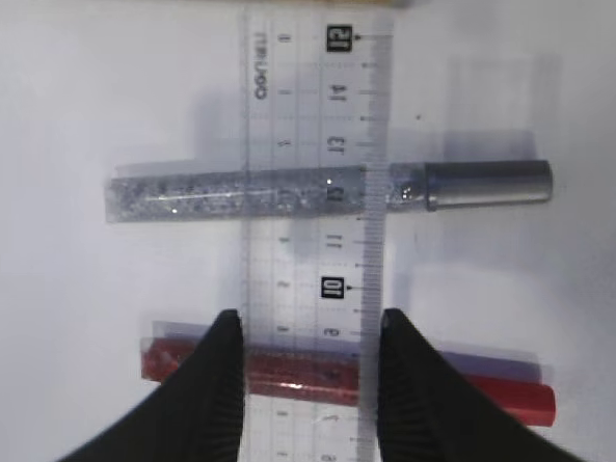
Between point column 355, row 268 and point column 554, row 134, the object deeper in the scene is point column 554, row 134.
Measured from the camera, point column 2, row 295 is 18.7 cm away.
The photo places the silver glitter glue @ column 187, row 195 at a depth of 15.9 cm.
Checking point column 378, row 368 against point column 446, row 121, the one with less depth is point column 378, row 368.
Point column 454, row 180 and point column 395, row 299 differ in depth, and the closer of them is point column 454, row 180.
